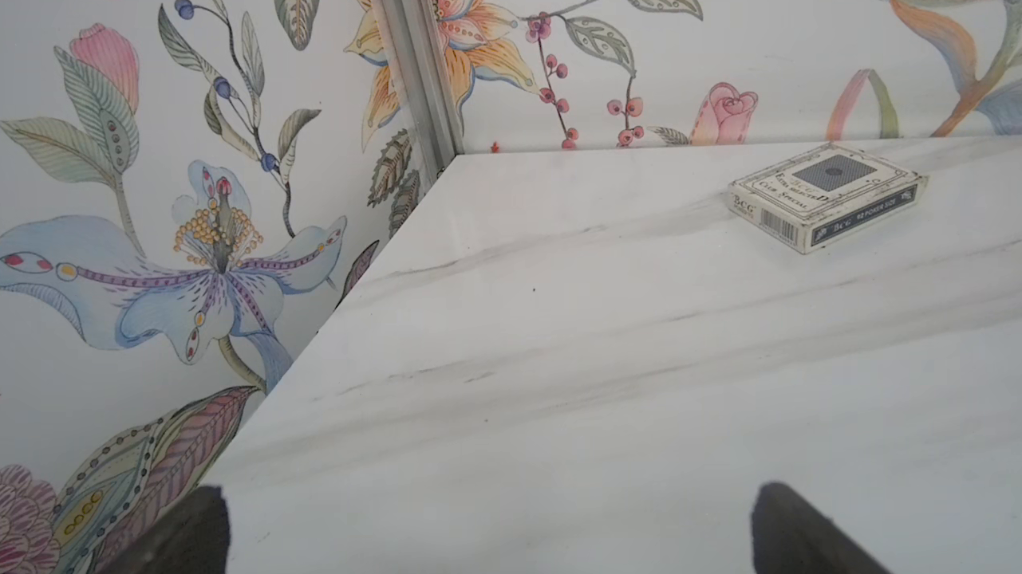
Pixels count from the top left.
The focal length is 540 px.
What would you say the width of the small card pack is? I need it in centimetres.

Approximately 9.6 centimetres.

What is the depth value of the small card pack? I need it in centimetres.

Approximately 32.9 centimetres.

